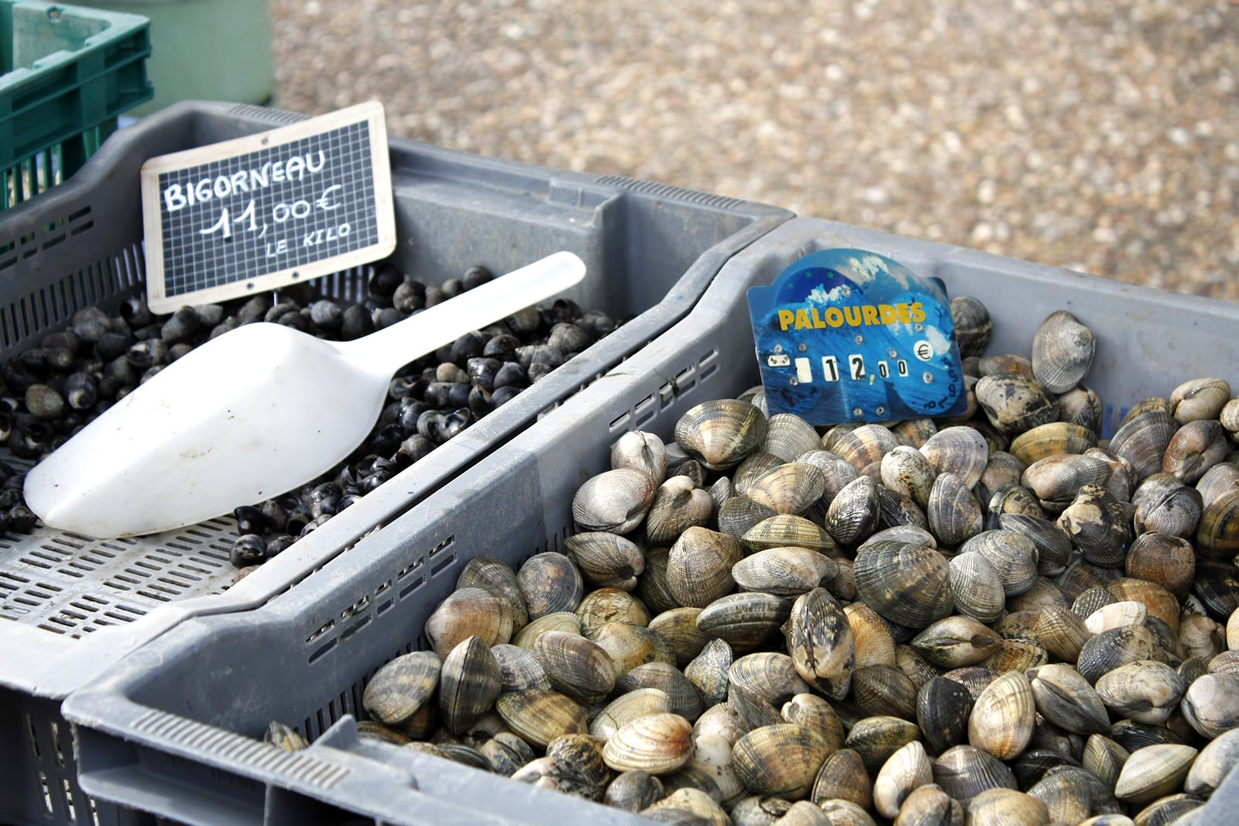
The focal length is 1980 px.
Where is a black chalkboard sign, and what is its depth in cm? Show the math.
Position in the image: (266, 210)
Edges: (148, 252), (388, 165)
Size in the image = √((388 − 148)² + (252 − 165)²) = 255 px
Actual size ≈ 14.3 cm
Depth = focal length × actual size / size in the image = 1980 × 14.3 / 255 = 111.0 cm
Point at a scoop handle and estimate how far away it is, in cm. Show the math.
Position in the image: (465, 314)
Edges: (353, 361), (584, 262)
Size in the image = √((584 − 353)² + (361 − 262)²) = 251 px
Actual size ≈ 12.7 cm
Depth = focal length × actual size / size in the image = 1980 × 12.7 / 251 = 100.2 cm
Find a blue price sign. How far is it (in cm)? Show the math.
Position in the image: (855, 341)
Edges: (749, 309), (962, 369)
Size in the image = √((962 − 749)² + (369 − 309)²) = 221 px
Actual size ≈ 10.8 cm
Depth = focal length × actual size / size in the image = 1980 × 10.8 / 221 = 96.8 cm
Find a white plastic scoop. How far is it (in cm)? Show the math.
Position in the image: (253, 416)
Edges: (35, 510), (580, 266)
Size in the image = √((580 − 35)² + (510 − 266)²) = 597 px
Actual size ≈ 28.2 cm
Depth = focal length × actual size / size in the image = 1980 × 28.2 / 597 = 93.5 cm
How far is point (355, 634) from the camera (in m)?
0.80
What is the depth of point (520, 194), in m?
1.12
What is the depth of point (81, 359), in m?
1.06
